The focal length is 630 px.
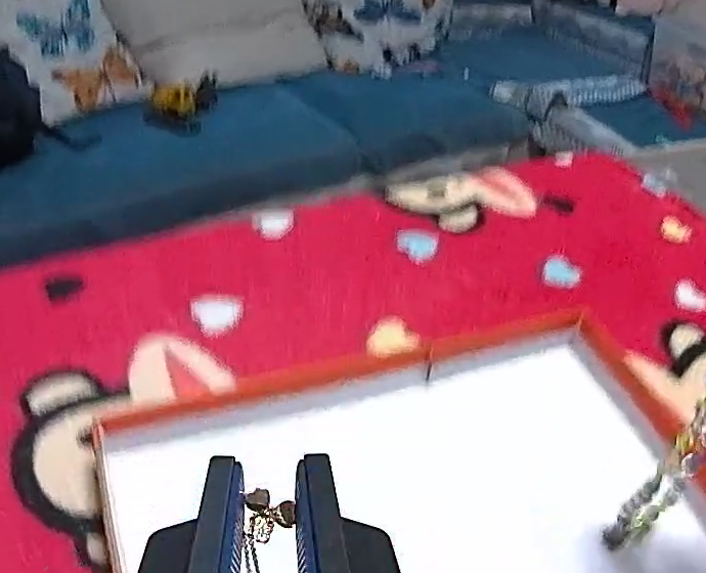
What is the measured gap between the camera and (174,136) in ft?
4.950

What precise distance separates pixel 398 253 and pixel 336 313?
9.8cm

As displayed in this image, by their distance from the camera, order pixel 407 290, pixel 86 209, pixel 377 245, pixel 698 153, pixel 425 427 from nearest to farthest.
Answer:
pixel 425 427, pixel 407 290, pixel 377 245, pixel 698 153, pixel 86 209

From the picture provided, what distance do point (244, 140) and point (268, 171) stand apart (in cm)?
14.5

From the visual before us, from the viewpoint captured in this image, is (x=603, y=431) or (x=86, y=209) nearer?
(x=603, y=431)

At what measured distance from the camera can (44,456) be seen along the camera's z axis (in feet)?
1.116

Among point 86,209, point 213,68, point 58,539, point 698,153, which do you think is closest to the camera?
point 58,539

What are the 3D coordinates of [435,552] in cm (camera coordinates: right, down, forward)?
(4.8, 14.4, 32.2)

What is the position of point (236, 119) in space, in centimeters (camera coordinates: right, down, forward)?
(-29.9, -44.3, 159.9)

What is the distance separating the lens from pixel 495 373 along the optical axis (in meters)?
0.434

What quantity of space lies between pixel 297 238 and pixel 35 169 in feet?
3.574

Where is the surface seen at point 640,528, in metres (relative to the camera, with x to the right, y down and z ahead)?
(0.178, 0.143, 0.334)

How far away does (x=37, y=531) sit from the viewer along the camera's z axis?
0.300m

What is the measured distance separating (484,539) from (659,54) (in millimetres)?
2215

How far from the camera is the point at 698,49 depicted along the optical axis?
1876 millimetres

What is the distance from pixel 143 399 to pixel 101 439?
0.180 feet

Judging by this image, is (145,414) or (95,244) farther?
(95,244)

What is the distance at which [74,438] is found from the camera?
35.4 centimetres

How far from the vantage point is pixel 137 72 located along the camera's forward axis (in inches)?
66.33

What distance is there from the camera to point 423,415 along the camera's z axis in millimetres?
397

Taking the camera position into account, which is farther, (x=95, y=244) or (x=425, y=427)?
(x=95, y=244)

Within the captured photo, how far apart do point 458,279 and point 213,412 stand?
242 mm

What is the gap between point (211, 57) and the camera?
5.866ft
